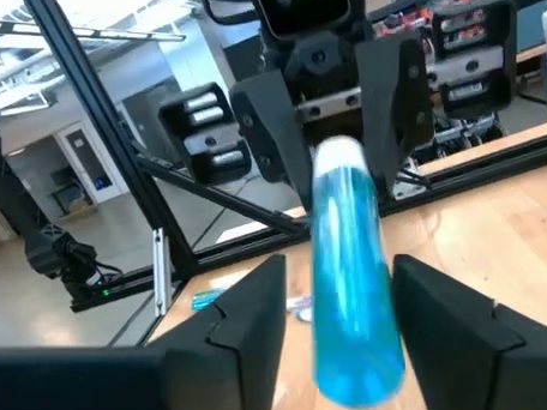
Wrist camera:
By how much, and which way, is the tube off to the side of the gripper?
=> Right by 2 millimetres.
